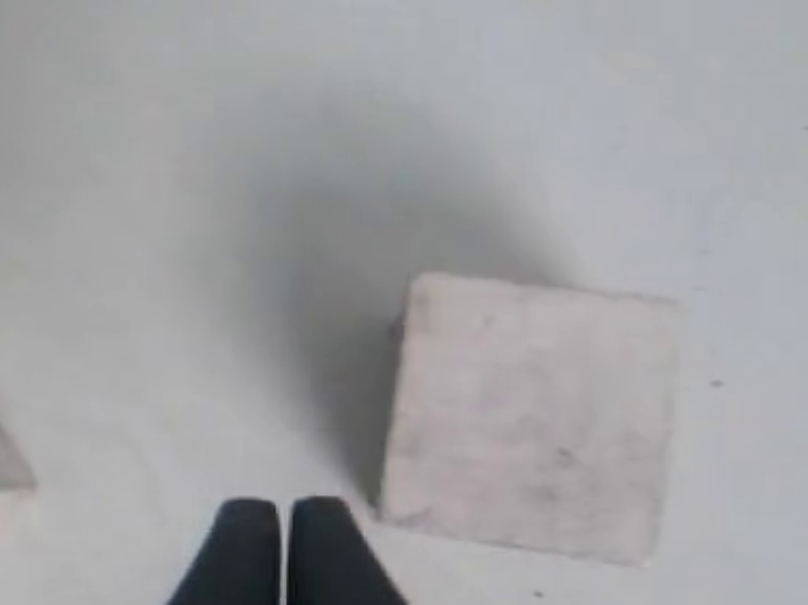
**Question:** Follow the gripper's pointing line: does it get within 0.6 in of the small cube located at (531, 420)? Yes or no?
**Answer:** No

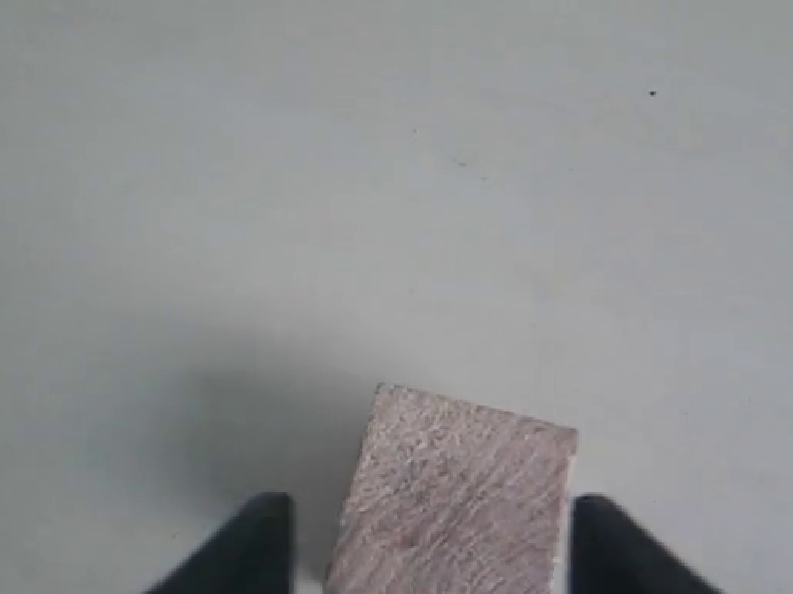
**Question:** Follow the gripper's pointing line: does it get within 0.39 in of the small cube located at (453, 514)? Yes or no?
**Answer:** No

